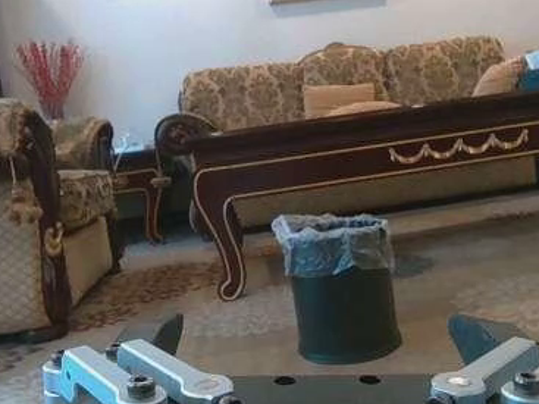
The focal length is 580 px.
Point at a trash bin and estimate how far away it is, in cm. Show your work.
Pixel: (338, 257)
Edge pixels: (294, 294), (391, 274)
Apparent size = √((391 − 294)² + (294 − 274)²) = 99 px
True size ≈ 20.4 cm
Distance from the camera = focal length × true size ÷ apparent size = 580 × 20.4 ÷ 99 = 119.5 cm
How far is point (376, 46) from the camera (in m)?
3.926
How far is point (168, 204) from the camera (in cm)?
324.0
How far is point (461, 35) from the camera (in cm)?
396.9
